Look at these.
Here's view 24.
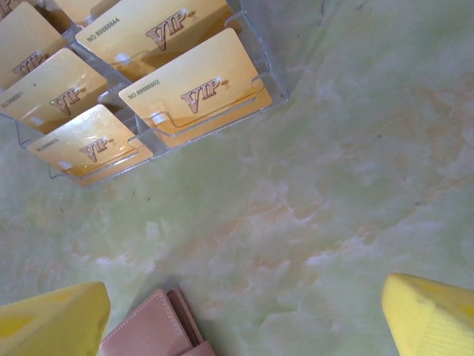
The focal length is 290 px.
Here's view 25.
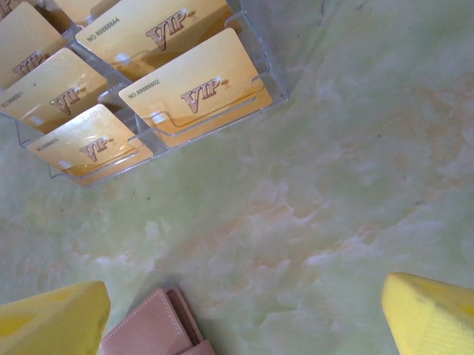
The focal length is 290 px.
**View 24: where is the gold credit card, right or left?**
Left.

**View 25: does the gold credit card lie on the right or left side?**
Left.

